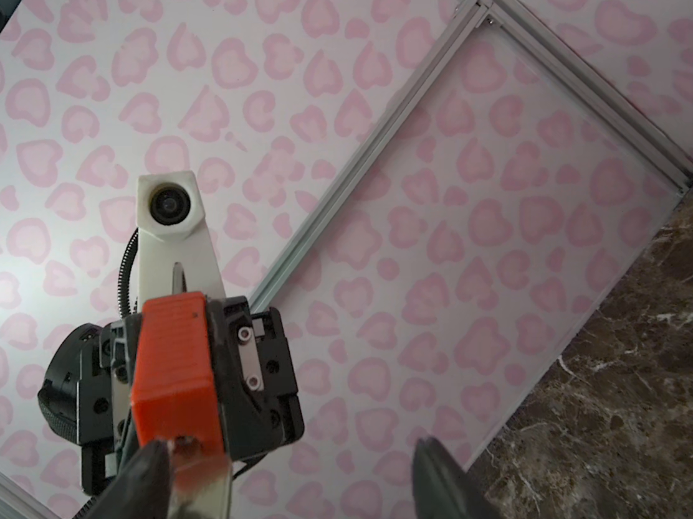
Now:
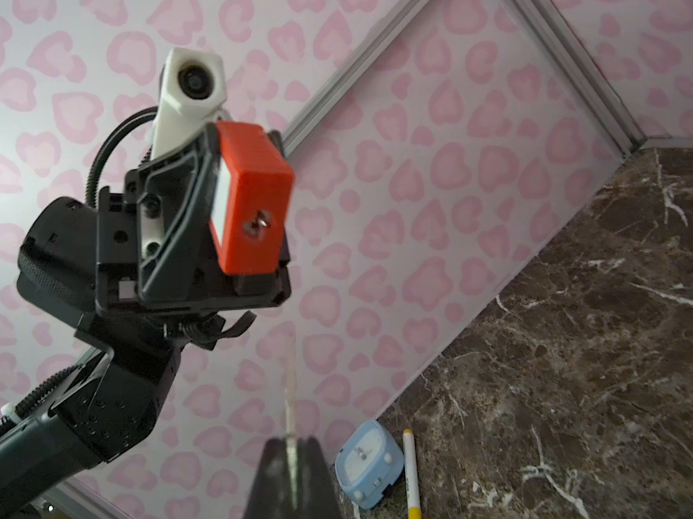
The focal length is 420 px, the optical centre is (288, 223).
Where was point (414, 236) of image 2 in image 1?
[460, 298]
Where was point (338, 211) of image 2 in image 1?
[377, 279]
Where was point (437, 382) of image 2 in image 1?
[504, 458]
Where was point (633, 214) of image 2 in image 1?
out of view
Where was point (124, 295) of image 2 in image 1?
moved
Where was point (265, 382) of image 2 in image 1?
[321, 464]
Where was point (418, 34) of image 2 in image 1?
[437, 99]
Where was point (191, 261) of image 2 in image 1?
moved
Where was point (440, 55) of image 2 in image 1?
[462, 115]
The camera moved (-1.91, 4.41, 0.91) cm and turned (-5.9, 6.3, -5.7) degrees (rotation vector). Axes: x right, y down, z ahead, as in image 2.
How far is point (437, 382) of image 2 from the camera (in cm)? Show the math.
In image 1: (504, 458)
Lens distortion: small, but non-square pixels can throw off triangulation
Estimated depth ≈ 61.9 cm
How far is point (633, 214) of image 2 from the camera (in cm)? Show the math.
In image 1: out of view, so can't triangulate
Estimated depth ≈ 55.8 cm
